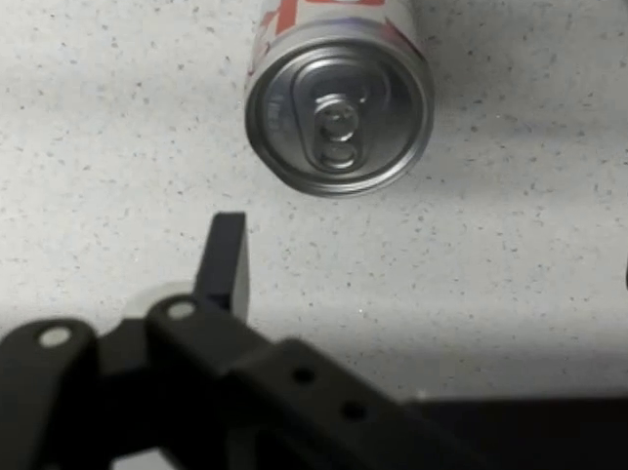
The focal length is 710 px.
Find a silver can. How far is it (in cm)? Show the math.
Position in the image: (340, 80)
Edges: (251, 61), (426, 61)
Size in the image = 426 - 251 = 175 px
Physical size ≈ 4.9 cm
Distance from the camera = focal length * physical size / size in the image = 710 * 4.9 / 175 = 19.9 cm
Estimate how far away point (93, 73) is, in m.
0.317
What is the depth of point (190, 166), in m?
0.344
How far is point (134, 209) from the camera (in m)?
0.360
